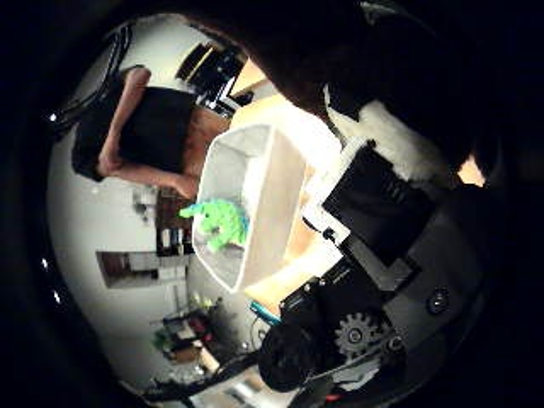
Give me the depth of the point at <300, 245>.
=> 12.5 inches
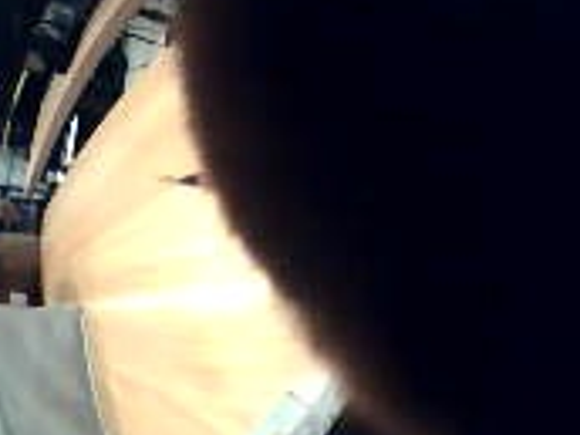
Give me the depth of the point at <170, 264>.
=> 7.2 inches
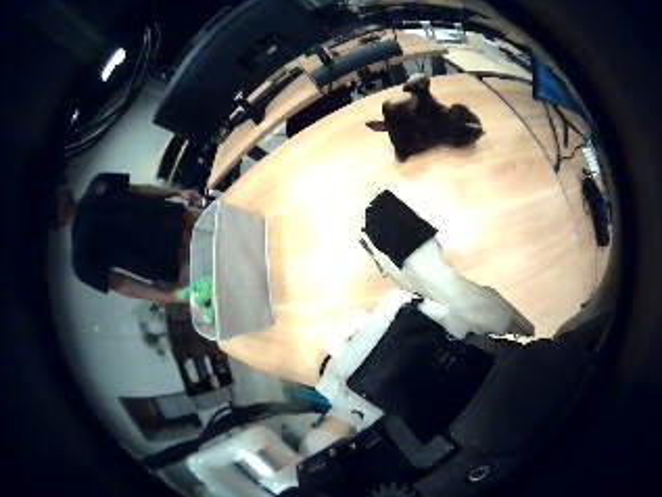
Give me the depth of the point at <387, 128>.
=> 8.8 inches
